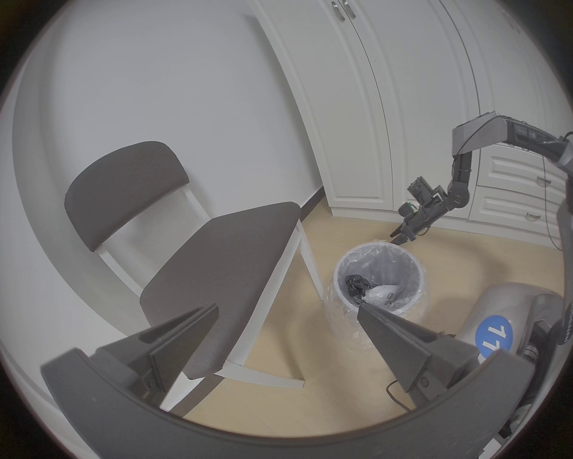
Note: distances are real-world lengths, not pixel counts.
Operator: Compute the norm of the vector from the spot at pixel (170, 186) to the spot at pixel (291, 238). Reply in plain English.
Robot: I get 41.8 cm.
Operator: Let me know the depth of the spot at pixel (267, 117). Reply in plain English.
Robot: The depth is 78.8 cm.
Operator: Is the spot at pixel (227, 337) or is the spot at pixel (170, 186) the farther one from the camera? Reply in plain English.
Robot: It's the spot at pixel (170, 186).
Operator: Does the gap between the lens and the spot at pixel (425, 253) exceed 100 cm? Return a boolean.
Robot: false
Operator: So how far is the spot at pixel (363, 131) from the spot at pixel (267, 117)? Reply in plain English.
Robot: The distance is about 55.2 cm.
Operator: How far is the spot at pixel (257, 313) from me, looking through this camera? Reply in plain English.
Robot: Estimated at 23.1 cm.
